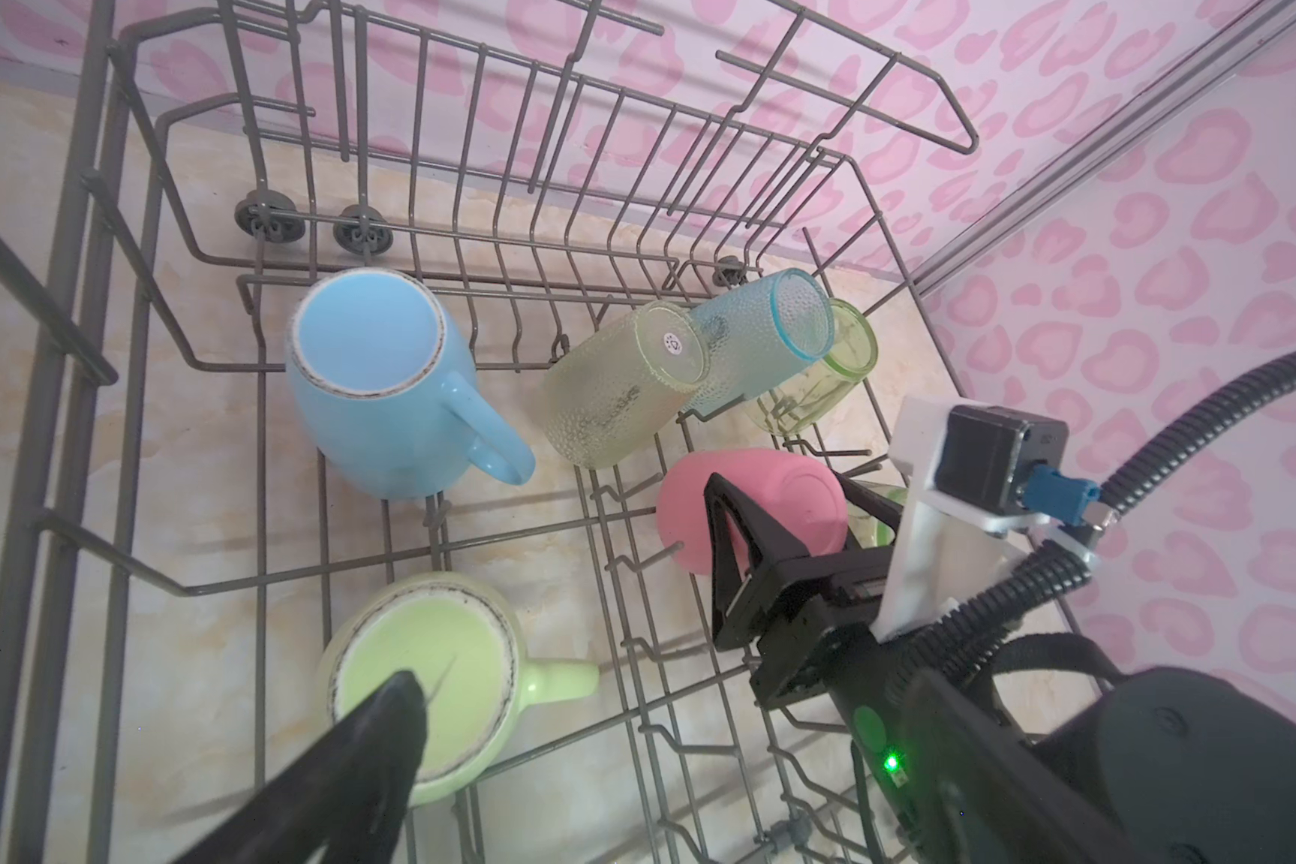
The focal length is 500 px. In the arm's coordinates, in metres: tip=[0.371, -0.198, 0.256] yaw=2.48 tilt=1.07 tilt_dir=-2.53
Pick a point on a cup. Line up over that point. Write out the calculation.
Cup: at (435, 627)
Where the gripper would land: (510, 717)
Error right in the picture ≈ -0.030 m
Error up in the picture ≈ 0.024 m
Picture right, in the arm's axes = (cos(yaw), sin(yaw)) = (cos(2.48), sin(2.48)) = (-0.789, 0.614)
Picture up, in the arm's axes = (-sin(yaw), cos(yaw)) = (-0.614, -0.789)
Move = error right × picture right + error up × picture up = -0.030 × (-0.789, 0.614) + 0.024 × (-0.614, -0.789) = (0.009, -0.037) m
New position = tip + move = (0.371, -0.198) + (0.009, -0.037) = (0.380, -0.235) m
Distance to move = √(0.009² + (-0.037)²) = 0.038 m
Lined up already (within 0.02 m)? 0.038 ≥ 0.02, so no
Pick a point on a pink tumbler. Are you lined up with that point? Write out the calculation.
Pink tumbler: at (791, 483)
Where the gripper would land: (510, 717)
Error right in the picture ≈ 0.130 m
Error up in the picture ≈ 0.100 m
Picture right, in the arm's axes = (cos(yaw), sin(yaw)) = (cos(2.48), sin(2.48)) = (-0.789, 0.614)
Picture up, in the arm's axes = (-sin(yaw), cos(yaw)) = (-0.614, -0.789)
Move = error right × picture right + error up × picture up = 0.130 × (-0.789, 0.614) + 0.100 × (-0.614, -0.789) = (-0.164, 0.001) m
New position = tip + move = (0.371, -0.198) + (-0.164, 0.001) = (0.207, -0.197) m
Distance to move = √((-0.164)² + 0.001²) = 0.164 m
Lined up (within 0.02 m)? 0.164 ≥ 0.02, so no
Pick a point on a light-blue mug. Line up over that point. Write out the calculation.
Light-blue mug: at (401, 421)
Where the gripper would land: (510, 717)
Error right in the picture ≈ -0.057 m
Error up in the picture ≈ 0.100 m
Picture right, in the arm's axes = (cos(yaw), sin(yaw)) = (cos(2.48), sin(2.48)) = (-0.789, 0.614)
Picture up, in the arm's axes = (-sin(yaw), cos(yaw)) = (-0.614, -0.789)
Move = error right × picture right + error up × picture up = -0.057 × (-0.789, 0.614) + 0.100 × (-0.614, -0.789) = (-0.016, -0.114) m
New position = tip + move = (0.371, -0.198) + (-0.016, -0.114) = (0.355, -0.312) m
Distance to move = √((-0.016)² + (-0.114)²) = 0.115 m
Lined up already (within 0.02 m)? 0.115 ≥ 0.02, so no
